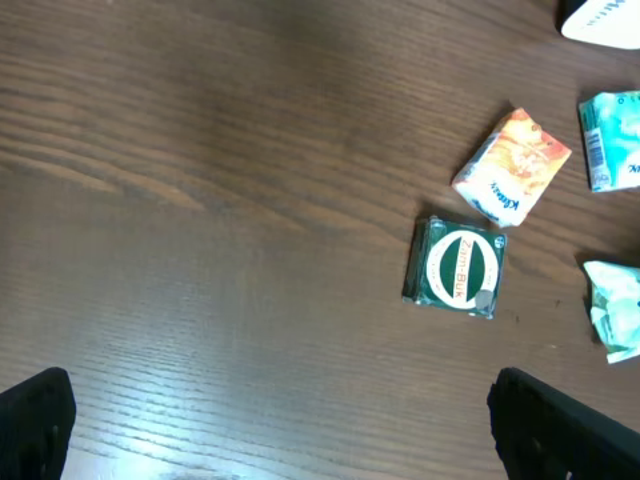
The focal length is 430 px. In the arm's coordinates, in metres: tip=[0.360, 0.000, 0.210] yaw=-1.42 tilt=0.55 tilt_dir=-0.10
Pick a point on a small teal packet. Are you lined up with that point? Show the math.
Small teal packet: at (623, 118)
Spot straight below the gripper: (229, 309)
Error right in the picture ≈ 0.297 m
Error up in the picture ≈ 0.148 m
Picture right, in the arm's axes = (cos(yaw), sin(yaw)) = (cos(-1.42), sin(-1.42)) = (0.150, -0.989)
Picture up, in the arm's axes = (-sin(yaw), cos(yaw)) = (0.989, 0.150)
Move = error right × picture right + error up × picture up = 0.297 × (0.150, -0.989) + 0.148 × (0.989, 0.150) = (0.191, -0.272) m
Target = tip + move = (0.360, 0.000) + (0.191, -0.272) = (0.551, -0.272) m
Length of the move = √(0.191² + (-0.272)²) = 0.332 m
Lined up (within 0.02 m)? 0.332 ≥ 0.02, so no
